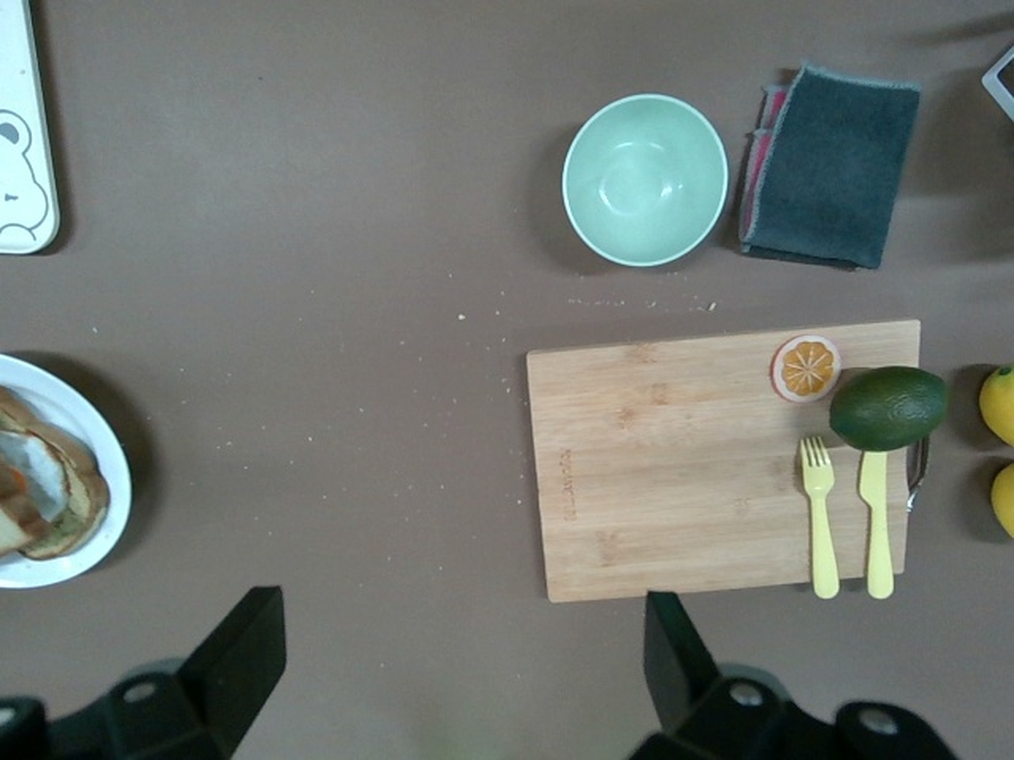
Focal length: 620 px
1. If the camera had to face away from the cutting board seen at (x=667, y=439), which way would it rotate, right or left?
Left.
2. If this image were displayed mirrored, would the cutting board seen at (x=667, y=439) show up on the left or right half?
Left.
